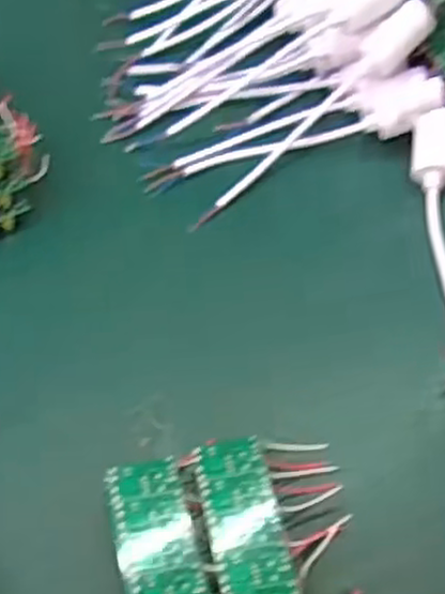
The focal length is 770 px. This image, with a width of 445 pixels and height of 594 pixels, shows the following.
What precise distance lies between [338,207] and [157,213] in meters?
0.123

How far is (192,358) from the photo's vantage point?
0.498m

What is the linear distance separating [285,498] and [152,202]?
23.4cm

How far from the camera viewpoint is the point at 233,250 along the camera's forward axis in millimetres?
527

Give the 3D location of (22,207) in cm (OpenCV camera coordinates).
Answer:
(-13.9, -6.2, 53.3)

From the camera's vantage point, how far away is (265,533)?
0.373m

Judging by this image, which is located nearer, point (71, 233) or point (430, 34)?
point (71, 233)

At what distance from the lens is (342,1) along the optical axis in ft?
1.910

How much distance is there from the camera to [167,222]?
1.754 feet

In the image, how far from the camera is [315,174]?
22.16 inches

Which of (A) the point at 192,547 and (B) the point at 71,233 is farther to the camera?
(B) the point at 71,233

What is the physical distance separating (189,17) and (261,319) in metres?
0.316

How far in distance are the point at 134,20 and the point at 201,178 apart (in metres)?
0.216

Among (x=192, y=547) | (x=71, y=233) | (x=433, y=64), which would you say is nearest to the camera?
(x=192, y=547)

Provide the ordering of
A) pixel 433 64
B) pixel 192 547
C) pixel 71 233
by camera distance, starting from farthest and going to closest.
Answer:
1. pixel 433 64
2. pixel 71 233
3. pixel 192 547

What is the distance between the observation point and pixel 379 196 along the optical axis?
0.549 m

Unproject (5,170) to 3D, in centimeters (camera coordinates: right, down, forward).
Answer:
(-14.7, -8.5, 52.1)

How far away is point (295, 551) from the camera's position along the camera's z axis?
37.0 cm

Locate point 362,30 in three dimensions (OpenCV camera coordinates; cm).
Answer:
(9.4, -18.1, 57.3)

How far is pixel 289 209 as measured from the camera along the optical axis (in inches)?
21.43

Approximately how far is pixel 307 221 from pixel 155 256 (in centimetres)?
10.5

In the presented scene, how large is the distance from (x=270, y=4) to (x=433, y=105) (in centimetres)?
18.7

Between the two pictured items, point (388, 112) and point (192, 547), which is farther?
point (388, 112)
